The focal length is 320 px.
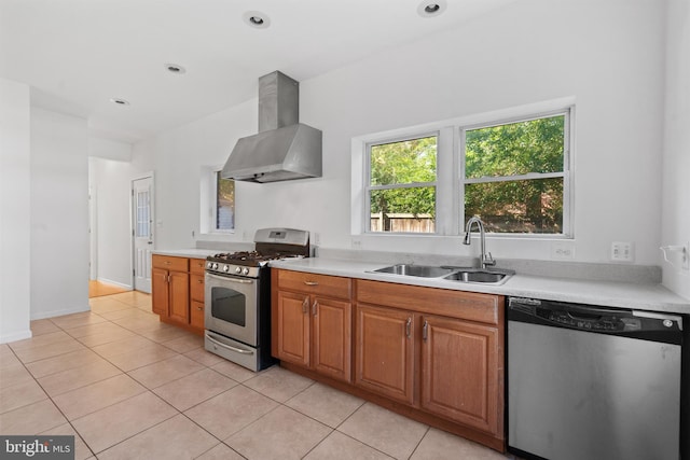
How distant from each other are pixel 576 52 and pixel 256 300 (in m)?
2.78

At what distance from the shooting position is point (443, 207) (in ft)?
8.28

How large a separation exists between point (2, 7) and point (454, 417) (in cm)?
394

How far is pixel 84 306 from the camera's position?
14.3ft

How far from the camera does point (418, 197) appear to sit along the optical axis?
8.95ft

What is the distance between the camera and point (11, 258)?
324 centimetres

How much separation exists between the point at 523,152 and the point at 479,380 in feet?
5.25

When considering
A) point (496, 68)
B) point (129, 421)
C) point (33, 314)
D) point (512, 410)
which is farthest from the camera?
point (33, 314)

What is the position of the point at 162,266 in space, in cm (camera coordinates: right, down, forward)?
(-214, 43, 370)

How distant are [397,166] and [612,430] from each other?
2197mm

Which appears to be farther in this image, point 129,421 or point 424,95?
point 424,95

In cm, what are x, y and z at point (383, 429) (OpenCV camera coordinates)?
(23, 117, 186)

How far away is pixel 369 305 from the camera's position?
2059 mm

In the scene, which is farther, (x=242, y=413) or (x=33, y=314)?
(x=33, y=314)

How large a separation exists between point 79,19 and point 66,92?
5.48 feet

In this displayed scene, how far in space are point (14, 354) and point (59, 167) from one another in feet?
8.09

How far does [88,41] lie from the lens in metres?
2.57

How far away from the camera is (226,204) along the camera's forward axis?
4.28m

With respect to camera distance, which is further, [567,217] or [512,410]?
[567,217]

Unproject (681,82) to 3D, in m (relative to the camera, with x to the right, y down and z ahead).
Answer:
(1.58, -0.69, 1.48)

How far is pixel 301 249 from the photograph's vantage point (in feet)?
10.5

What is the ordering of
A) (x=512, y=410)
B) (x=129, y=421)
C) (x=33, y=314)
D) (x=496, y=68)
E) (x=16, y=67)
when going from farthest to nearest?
(x=33, y=314)
(x=16, y=67)
(x=496, y=68)
(x=129, y=421)
(x=512, y=410)

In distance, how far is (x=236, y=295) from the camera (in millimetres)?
2691
